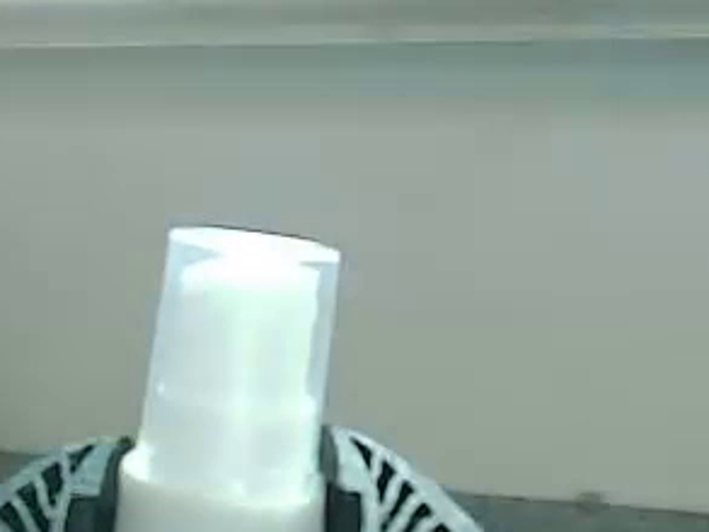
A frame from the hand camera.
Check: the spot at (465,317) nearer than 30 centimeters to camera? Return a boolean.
False
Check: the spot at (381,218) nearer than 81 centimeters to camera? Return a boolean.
True
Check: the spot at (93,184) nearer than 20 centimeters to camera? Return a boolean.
False
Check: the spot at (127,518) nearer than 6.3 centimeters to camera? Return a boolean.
False
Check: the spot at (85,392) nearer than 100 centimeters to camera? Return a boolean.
True
